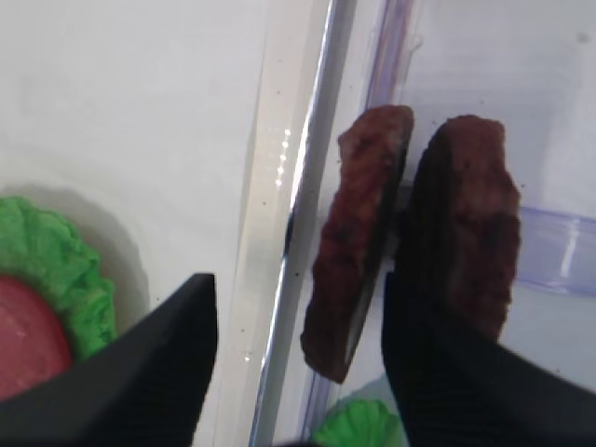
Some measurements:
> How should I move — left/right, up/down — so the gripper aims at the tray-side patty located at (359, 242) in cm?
right: 1.5 / up: 2.0
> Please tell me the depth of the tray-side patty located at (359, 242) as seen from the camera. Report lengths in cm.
11.0
